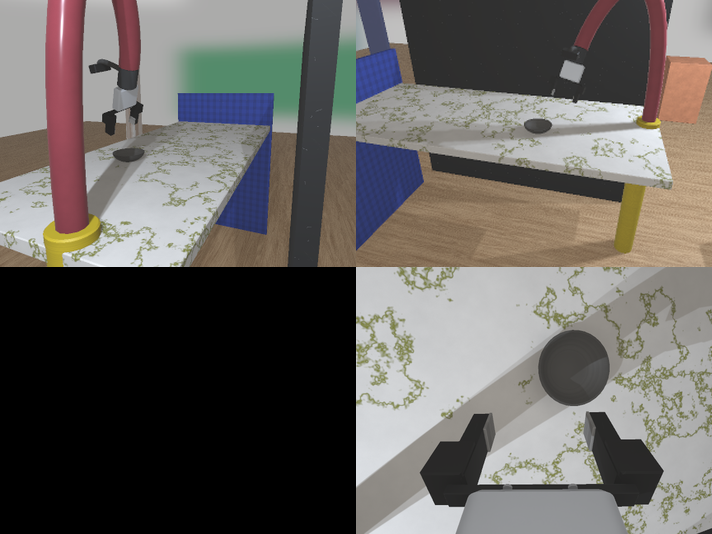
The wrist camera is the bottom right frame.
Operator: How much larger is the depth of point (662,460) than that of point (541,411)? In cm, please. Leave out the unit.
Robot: 4.7
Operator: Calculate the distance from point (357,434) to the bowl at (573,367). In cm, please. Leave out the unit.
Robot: 31.7
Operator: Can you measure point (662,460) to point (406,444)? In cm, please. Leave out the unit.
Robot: 42.3
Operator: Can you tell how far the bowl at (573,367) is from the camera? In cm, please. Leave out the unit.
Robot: 29.0
